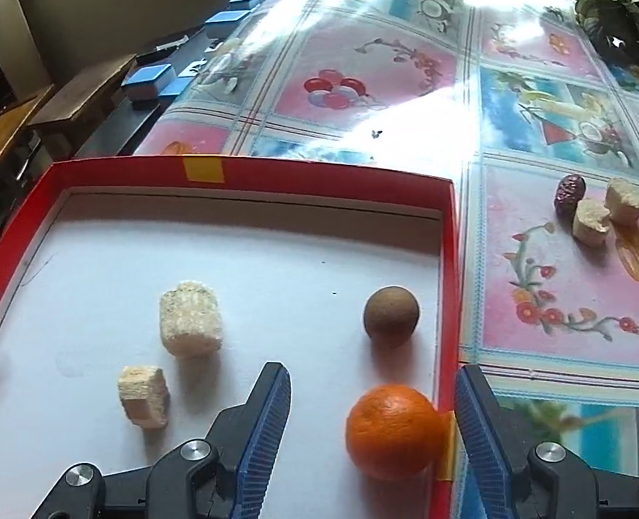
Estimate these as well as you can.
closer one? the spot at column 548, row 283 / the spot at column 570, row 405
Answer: spot at column 570, row 405
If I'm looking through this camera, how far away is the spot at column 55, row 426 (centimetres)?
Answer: 15.8
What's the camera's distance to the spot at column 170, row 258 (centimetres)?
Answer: 21.1
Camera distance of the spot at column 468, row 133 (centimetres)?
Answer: 25.9
